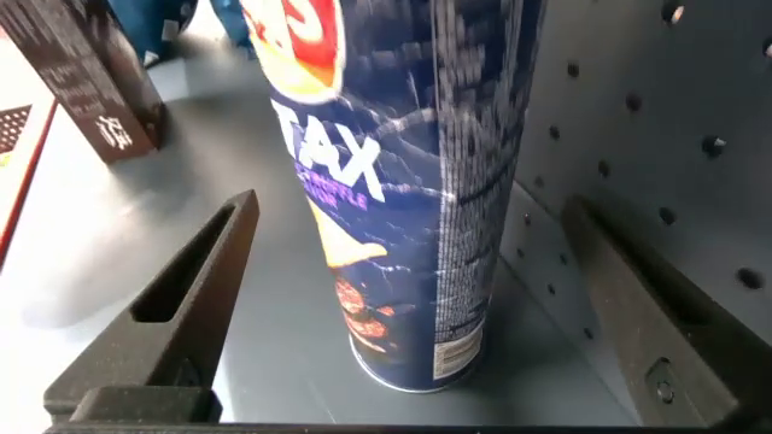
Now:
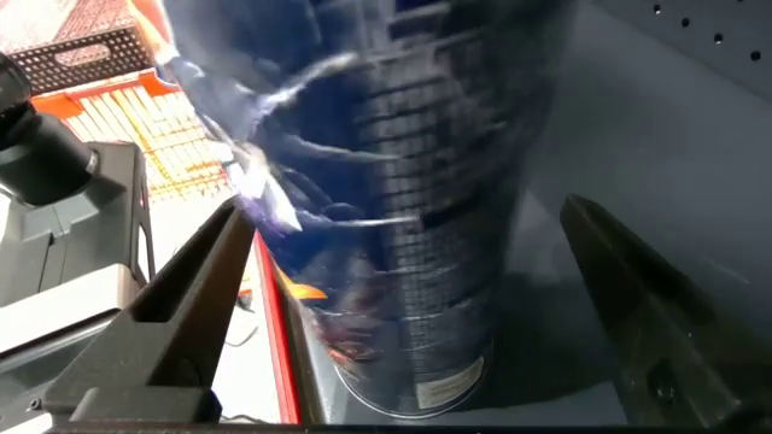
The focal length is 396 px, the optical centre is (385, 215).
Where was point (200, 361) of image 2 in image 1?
on the gripper
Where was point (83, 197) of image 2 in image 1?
out of view
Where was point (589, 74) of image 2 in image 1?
hidden
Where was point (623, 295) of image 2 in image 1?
on the gripper
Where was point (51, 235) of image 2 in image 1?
out of view
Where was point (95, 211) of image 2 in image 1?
out of view
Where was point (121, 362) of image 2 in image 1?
on the gripper
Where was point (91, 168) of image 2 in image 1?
out of view
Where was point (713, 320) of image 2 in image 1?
on the gripper
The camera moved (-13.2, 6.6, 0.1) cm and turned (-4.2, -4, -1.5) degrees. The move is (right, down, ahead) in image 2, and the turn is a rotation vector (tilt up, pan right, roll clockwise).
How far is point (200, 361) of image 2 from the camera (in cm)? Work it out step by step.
Match in image 1: it moves with the camera, so can't triangulate
Depth ≈ 8.2 cm
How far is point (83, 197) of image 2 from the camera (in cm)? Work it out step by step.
Match in image 1: out of view, so can't triangulate
Depth ≈ 42.7 cm
